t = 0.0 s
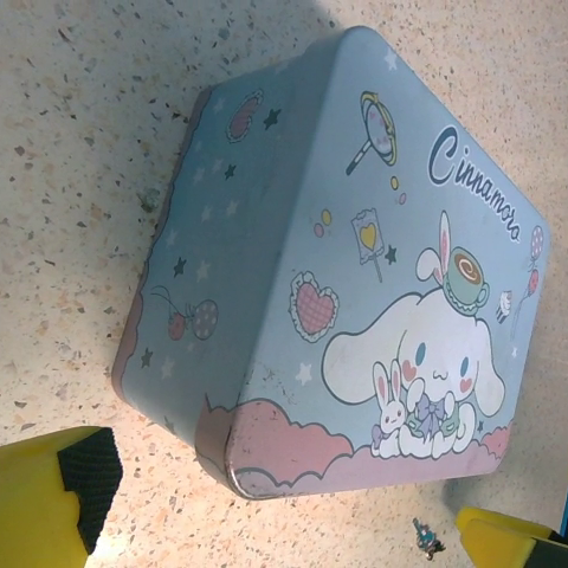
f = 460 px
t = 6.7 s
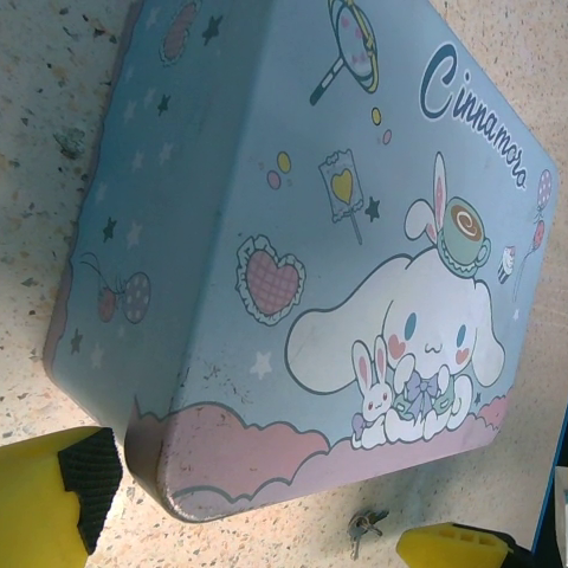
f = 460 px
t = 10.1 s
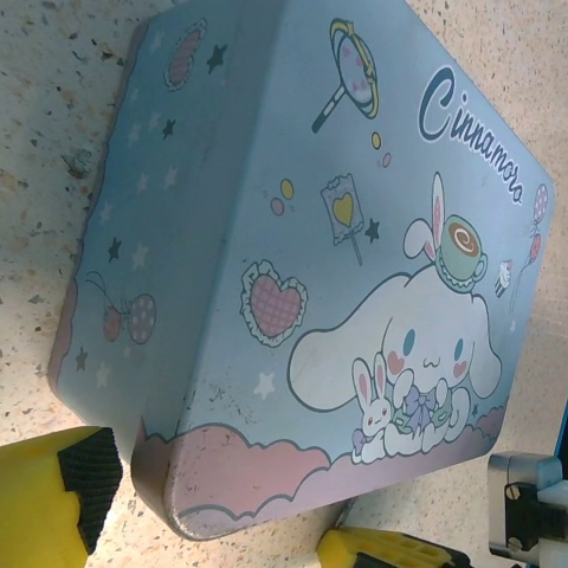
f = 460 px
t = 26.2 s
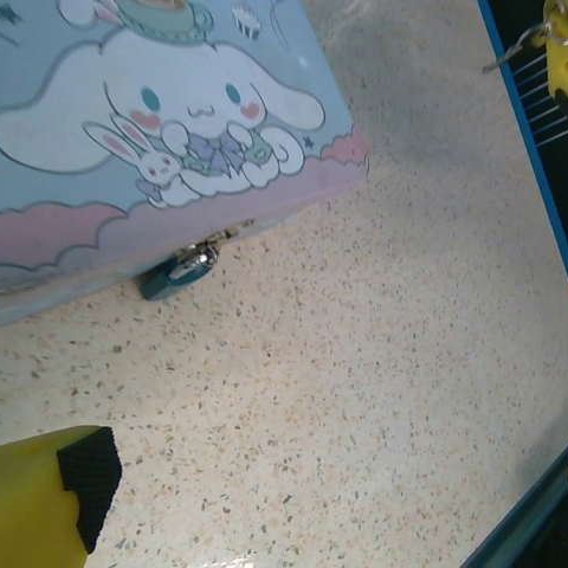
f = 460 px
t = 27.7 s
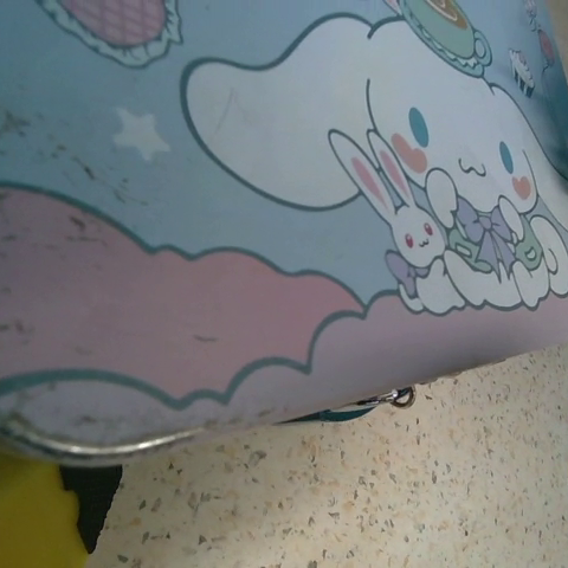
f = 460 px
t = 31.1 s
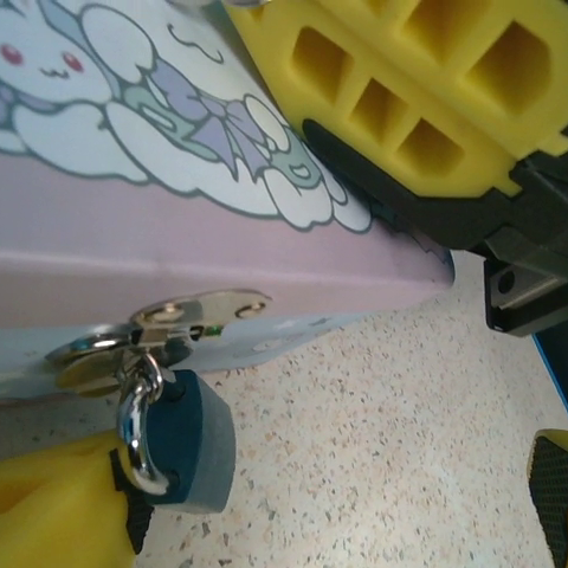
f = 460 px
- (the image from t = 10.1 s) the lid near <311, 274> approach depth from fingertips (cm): 2.6
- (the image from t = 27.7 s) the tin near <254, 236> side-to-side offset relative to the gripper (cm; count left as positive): 1.1
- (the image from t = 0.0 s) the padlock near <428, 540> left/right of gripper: right
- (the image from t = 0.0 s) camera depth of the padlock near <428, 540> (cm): 33.5
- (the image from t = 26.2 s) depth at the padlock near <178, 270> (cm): 18.4
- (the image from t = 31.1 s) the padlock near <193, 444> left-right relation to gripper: left
